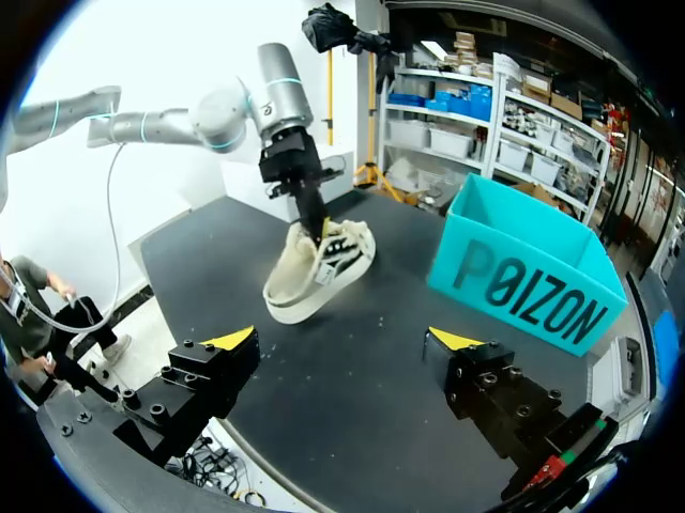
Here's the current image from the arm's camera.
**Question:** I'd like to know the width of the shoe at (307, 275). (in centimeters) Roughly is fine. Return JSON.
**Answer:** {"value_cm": 13}

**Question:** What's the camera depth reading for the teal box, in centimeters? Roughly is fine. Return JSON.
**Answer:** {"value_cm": 26}

